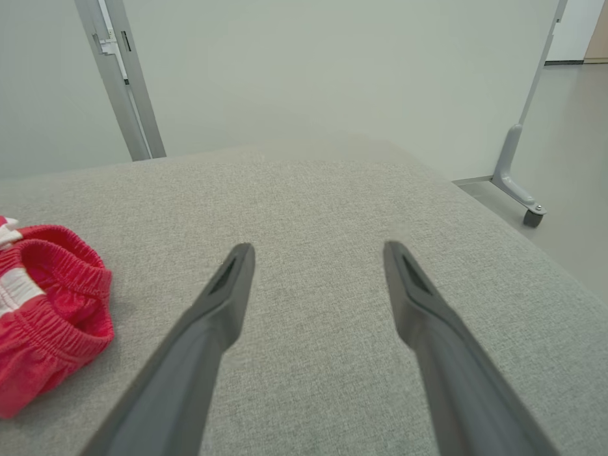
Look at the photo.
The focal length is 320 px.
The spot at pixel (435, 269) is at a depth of 0.261 meters.
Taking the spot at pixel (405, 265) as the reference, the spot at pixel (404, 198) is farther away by 0.257 meters.
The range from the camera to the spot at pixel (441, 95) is 0.817 meters.
